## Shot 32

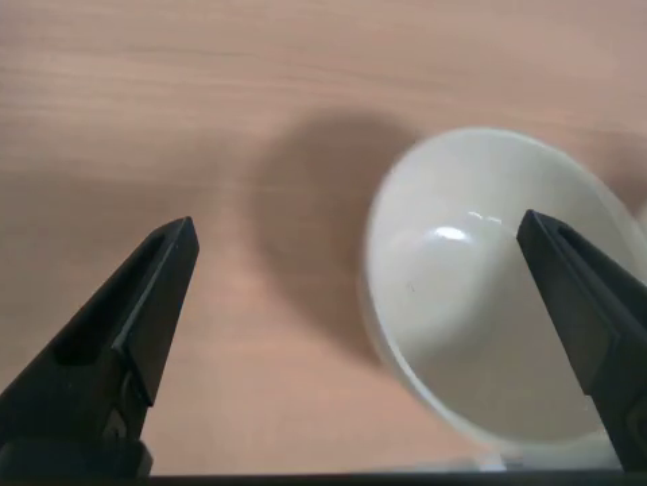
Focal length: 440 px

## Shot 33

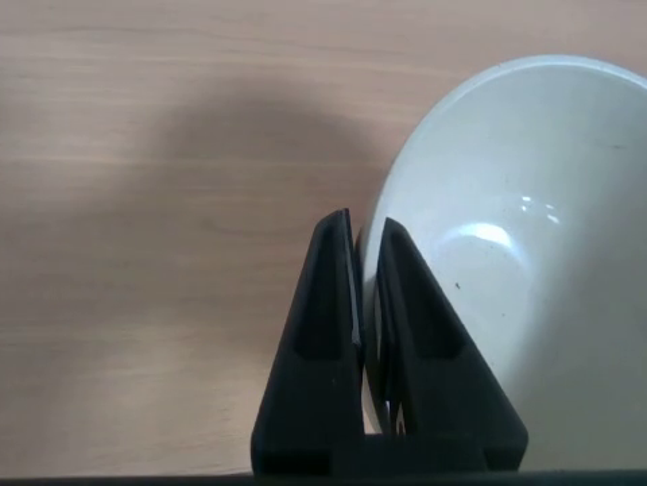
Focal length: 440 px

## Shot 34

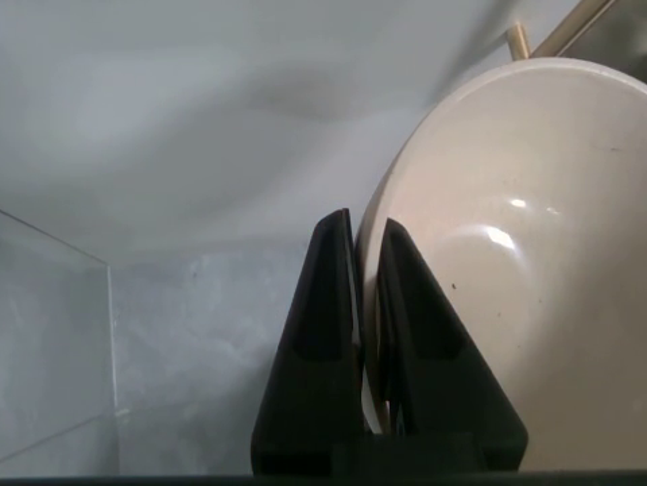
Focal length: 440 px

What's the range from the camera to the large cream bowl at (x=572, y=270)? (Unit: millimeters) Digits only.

169

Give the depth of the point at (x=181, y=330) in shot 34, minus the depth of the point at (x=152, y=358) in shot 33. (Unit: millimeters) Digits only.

558

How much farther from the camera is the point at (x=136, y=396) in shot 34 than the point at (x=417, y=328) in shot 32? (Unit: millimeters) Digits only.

488

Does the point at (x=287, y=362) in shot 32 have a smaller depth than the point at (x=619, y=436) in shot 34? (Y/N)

N

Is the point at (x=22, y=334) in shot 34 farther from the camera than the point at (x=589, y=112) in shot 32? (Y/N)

Y

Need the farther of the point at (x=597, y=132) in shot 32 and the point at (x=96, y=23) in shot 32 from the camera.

point at (x=597, y=132) in shot 32

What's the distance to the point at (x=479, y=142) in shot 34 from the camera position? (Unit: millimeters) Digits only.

147

